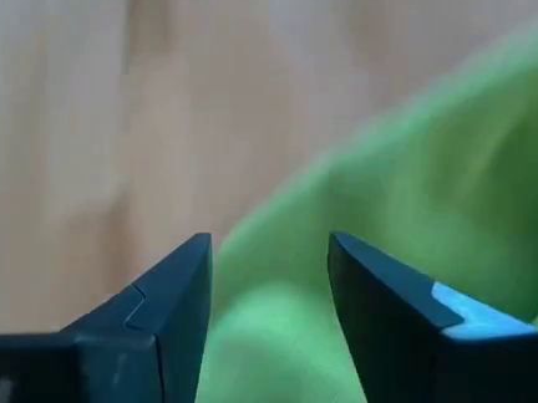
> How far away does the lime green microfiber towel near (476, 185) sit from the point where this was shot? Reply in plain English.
From the lens, the lime green microfiber towel is about 145 mm away.
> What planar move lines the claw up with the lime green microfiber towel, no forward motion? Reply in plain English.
The lateral and vertical move bringing the gripper in line with the lime green microfiber towel is 77 mm to the right and 3 mm up.
